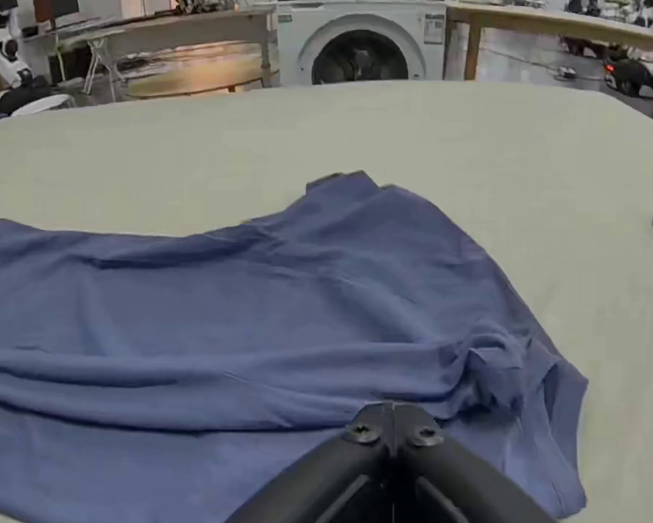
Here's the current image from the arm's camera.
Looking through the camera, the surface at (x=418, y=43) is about 51.0 inches away.
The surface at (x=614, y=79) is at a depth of 123.8 inches.
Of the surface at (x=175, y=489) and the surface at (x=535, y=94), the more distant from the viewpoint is the surface at (x=535, y=94).
